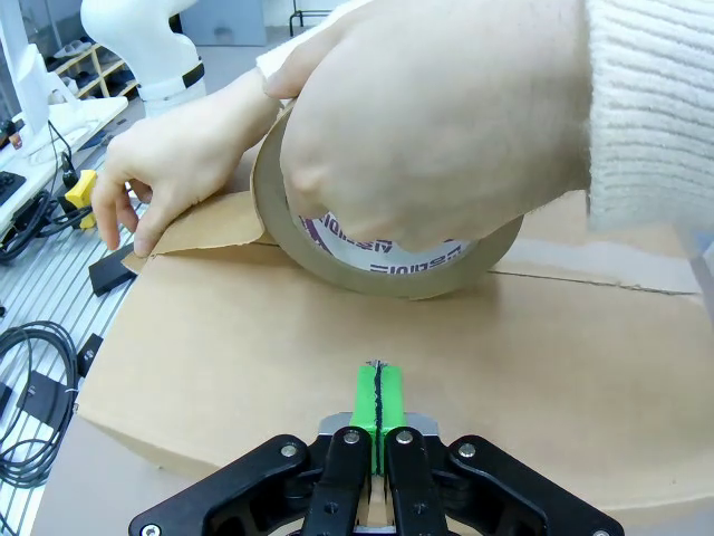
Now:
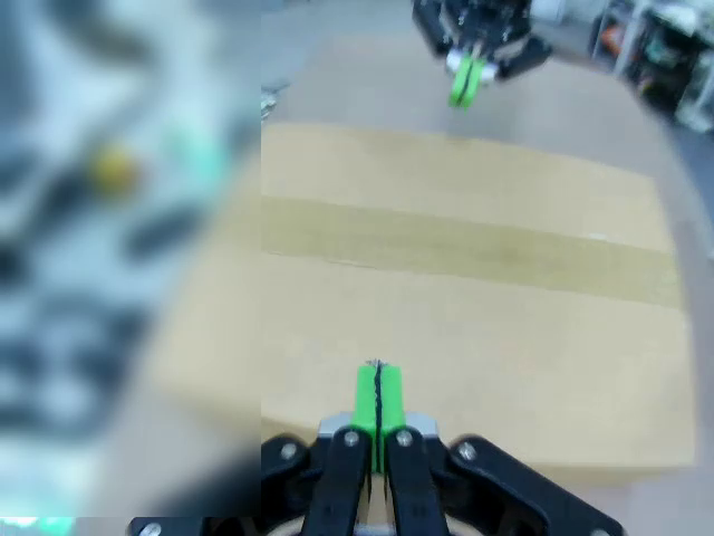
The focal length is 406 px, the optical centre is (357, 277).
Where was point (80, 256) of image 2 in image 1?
[48, 284]
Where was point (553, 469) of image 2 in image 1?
hidden
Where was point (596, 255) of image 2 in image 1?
[609, 262]
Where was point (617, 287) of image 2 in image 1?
[636, 296]
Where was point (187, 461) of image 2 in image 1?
[140, 509]
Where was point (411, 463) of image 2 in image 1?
on the gripper
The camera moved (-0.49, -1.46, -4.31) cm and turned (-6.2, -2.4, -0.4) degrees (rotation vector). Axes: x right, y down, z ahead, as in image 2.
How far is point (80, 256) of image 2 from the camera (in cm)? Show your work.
In image 1: (48, 284)
Lens distortion: too large to triangulate
Estimated depth ≈ 59.4 cm
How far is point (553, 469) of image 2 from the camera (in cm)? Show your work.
In image 1: hidden, so can't triangulate
Estimated depth ≈ 17.9 cm
